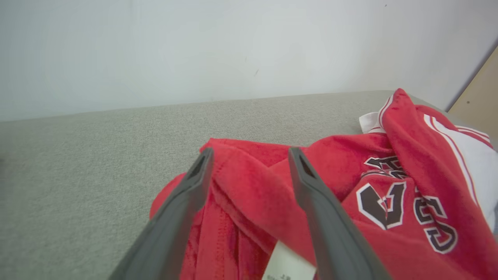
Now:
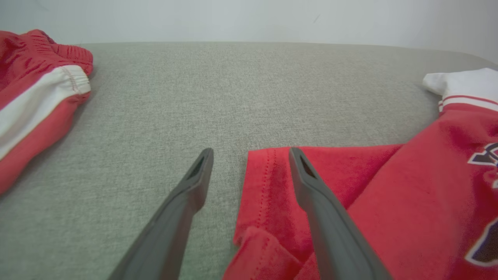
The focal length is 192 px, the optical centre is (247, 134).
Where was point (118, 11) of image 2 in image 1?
[48, 79]
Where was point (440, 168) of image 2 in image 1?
hidden
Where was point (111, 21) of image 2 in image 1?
[41, 89]
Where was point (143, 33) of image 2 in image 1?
[78, 98]
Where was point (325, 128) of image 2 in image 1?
hidden
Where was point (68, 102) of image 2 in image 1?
out of view
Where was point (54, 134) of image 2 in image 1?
out of view
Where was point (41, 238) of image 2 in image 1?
out of view
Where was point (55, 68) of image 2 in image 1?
out of view
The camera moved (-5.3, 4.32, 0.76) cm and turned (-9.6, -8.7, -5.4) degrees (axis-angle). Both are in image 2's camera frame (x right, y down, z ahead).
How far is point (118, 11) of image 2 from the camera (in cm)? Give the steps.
Same point in image 1: (48, 79)
Lens distortion: too large to triangulate
Depth by eye: about 35.4 cm
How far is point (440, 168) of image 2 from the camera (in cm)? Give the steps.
Same point in image 1: hidden, so can't triangulate
Depth by eye: about 11.6 cm
